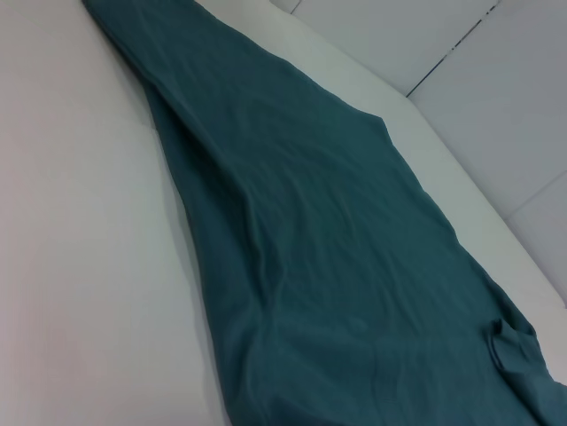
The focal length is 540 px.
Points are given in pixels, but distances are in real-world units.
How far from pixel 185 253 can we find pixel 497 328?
1.135 feet

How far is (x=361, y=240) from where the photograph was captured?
0.495 metres

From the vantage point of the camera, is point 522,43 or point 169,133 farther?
point 522,43

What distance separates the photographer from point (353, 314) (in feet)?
1.266

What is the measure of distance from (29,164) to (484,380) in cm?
37.5

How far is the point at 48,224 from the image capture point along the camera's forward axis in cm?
26.3

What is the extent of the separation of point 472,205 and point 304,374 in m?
0.730

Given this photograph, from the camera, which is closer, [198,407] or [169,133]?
[198,407]

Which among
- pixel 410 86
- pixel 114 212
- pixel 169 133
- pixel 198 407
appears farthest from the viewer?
pixel 410 86

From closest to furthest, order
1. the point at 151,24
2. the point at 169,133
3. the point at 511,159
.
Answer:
the point at 169,133 < the point at 151,24 < the point at 511,159

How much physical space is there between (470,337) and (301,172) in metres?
0.214

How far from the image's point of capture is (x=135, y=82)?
428 millimetres

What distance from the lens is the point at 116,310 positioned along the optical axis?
0.834 ft

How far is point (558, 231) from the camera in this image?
37.80 inches

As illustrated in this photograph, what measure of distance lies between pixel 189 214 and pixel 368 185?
0.322m

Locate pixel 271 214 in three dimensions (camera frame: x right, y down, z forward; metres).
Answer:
(-0.005, -0.002, 0.412)

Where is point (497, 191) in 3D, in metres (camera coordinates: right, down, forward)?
(0.430, -0.050, 1.065)

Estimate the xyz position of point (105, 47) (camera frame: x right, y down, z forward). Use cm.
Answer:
(-13.7, -13.5, 43.4)

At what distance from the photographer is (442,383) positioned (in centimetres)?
39.8

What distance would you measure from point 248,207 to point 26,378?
197mm

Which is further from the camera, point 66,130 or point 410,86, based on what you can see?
point 410,86

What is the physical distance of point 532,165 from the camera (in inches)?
40.45

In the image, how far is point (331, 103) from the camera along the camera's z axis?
740 mm
